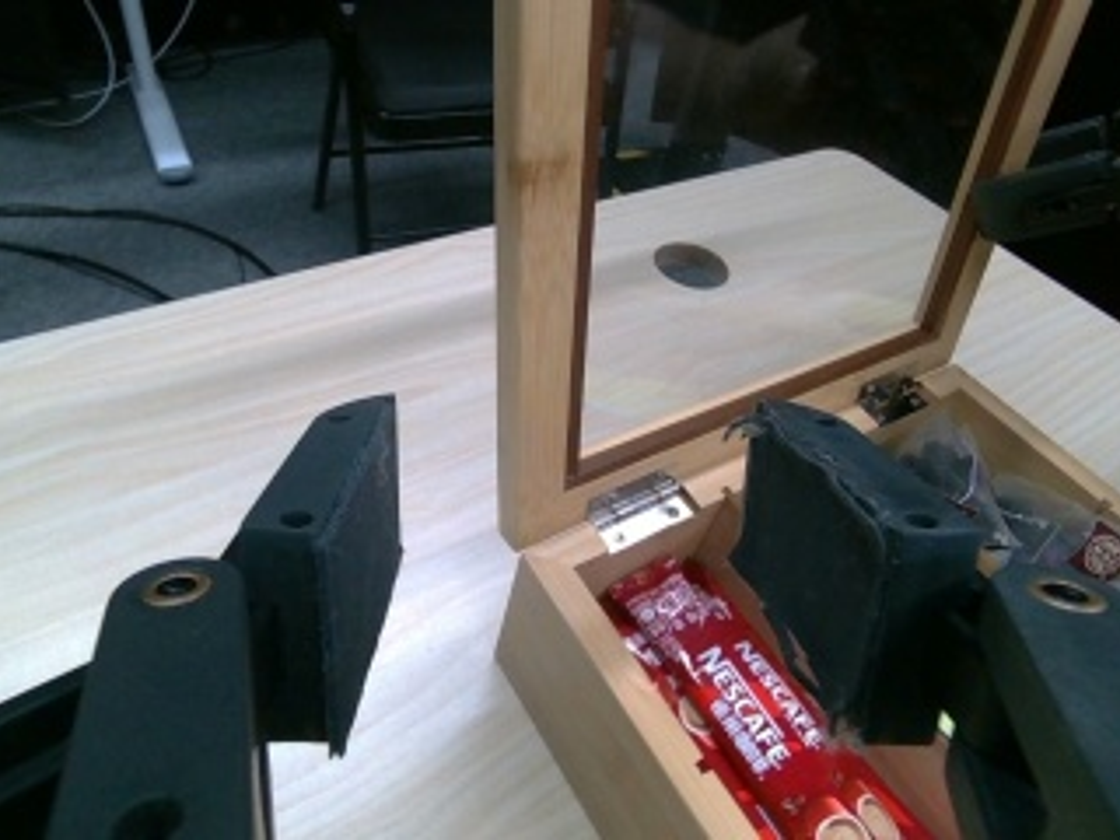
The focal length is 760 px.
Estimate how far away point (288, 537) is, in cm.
7.3
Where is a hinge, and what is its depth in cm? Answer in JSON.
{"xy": [642, 505], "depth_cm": 25.9}
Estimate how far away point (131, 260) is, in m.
1.381
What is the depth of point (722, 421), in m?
0.275
